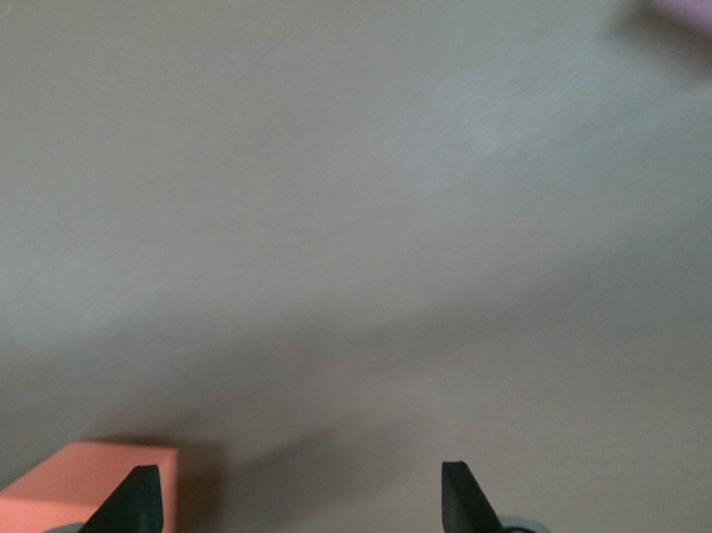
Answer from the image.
the orange block L-R distance from jaws - 0.114m to the left
the orange block forward distance from tips along the gripper's axis - 0.054m
